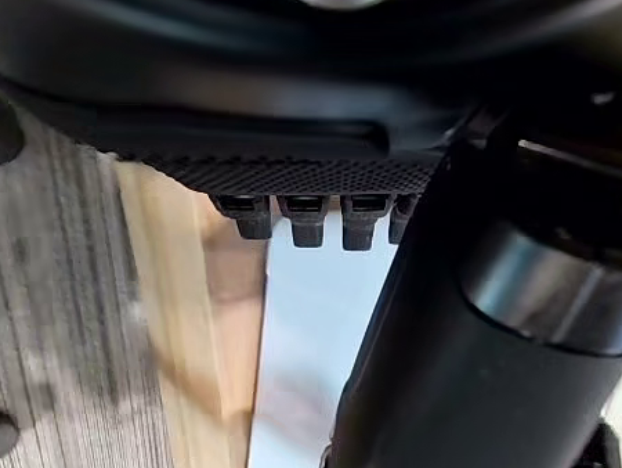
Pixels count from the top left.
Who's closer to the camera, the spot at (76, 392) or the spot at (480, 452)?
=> The spot at (480, 452)
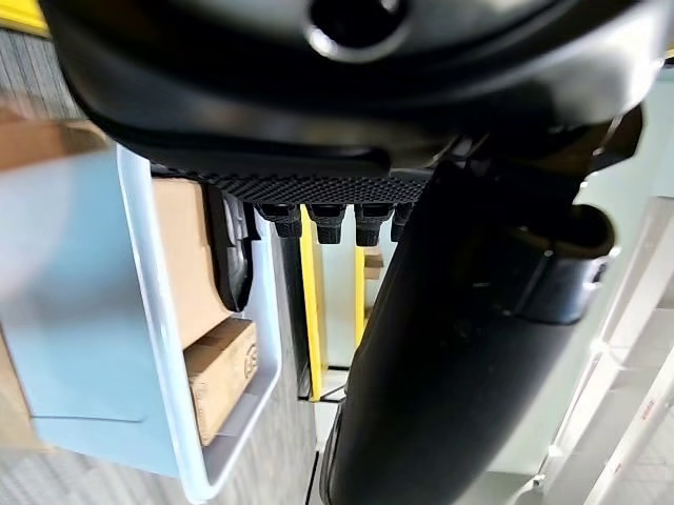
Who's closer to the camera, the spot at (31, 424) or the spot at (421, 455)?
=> The spot at (421, 455)
